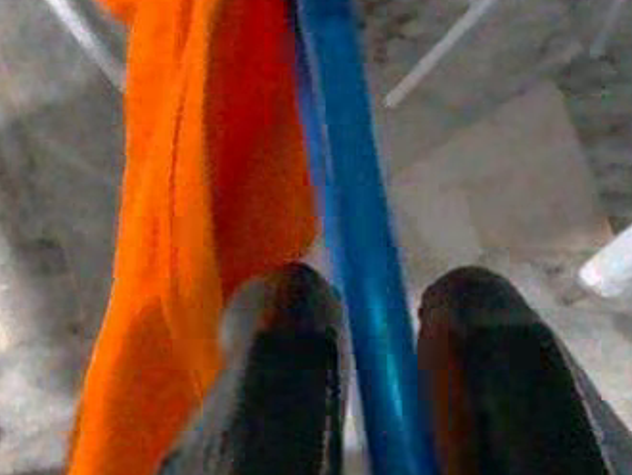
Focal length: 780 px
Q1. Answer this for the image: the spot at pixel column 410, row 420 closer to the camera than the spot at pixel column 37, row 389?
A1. yes

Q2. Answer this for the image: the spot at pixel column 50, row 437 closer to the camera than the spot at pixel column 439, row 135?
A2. yes

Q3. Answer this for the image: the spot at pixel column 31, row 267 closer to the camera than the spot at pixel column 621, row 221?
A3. yes

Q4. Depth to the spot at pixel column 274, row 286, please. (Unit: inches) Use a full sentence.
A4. In camera coordinates, the spot at pixel column 274, row 286 has a depth of 3.6 in.

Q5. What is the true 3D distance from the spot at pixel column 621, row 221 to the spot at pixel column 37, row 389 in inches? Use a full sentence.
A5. The 3D distance between the spot at pixel column 621, row 221 and the spot at pixel column 37, row 389 comes to 29.9 in.

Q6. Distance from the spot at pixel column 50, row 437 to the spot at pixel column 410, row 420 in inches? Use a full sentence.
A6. The direct distance between the spot at pixel column 410, row 420 and the spot at pixel column 50, row 437 works out to 29.0 in.

